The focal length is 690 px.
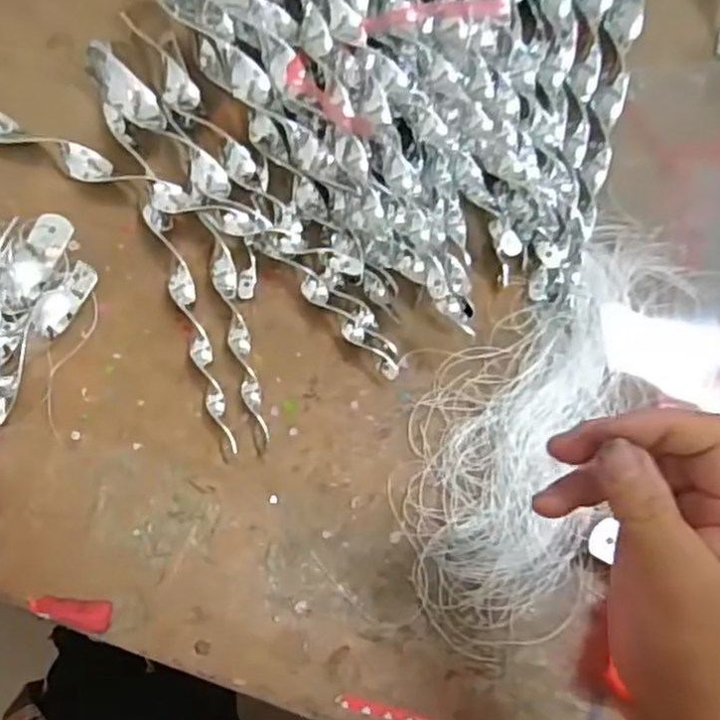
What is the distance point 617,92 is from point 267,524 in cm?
39.4

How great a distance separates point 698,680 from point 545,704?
14.9 cm

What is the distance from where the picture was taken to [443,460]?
44.4 cm

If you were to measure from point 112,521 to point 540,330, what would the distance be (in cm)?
30.2

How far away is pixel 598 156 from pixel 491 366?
175mm

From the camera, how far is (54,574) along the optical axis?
13.91 inches

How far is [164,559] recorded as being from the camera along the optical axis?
1.232 feet

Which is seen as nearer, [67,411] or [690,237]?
[67,411]

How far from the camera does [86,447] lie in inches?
15.38

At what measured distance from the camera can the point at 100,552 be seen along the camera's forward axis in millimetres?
367

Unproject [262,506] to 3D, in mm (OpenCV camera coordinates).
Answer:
(-59, 89, 402)

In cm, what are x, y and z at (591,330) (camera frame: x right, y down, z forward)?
(14.1, -1.2, 49.7)

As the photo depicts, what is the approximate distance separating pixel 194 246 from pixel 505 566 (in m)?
0.281

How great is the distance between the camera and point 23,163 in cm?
45.8

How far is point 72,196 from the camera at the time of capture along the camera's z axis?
45.4cm

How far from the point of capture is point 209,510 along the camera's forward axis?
0.394m

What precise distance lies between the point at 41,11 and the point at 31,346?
0.261 m

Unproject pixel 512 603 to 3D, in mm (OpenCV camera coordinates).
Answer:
(88, 147, 418)

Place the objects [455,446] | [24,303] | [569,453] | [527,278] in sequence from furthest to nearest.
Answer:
[527,278] → [455,446] → [24,303] → [569,453]

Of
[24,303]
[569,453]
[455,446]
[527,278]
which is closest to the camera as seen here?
[569,453]

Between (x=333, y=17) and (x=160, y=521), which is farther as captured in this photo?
(x=333, y=17)

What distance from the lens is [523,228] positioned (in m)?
0.511

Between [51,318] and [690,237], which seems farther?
[690,237]
